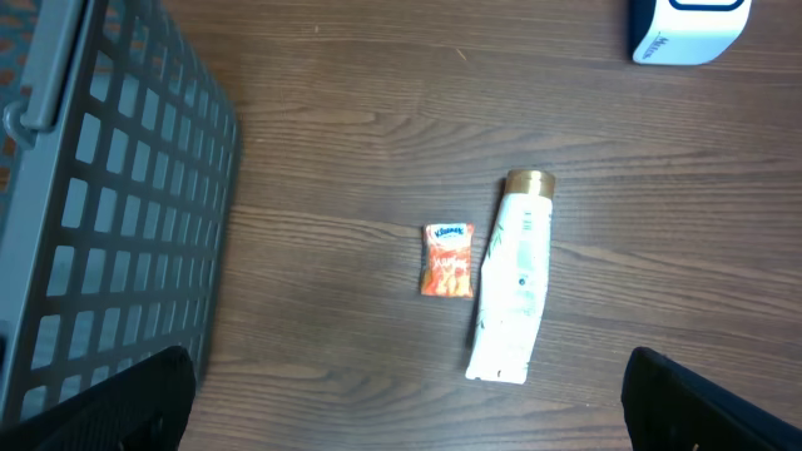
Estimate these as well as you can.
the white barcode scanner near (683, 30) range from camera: 39.9 centimeters
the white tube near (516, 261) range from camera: 39.7 centimeters
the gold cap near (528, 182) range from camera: 40.9 centimeters
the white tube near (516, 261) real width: 6.3 centimeters
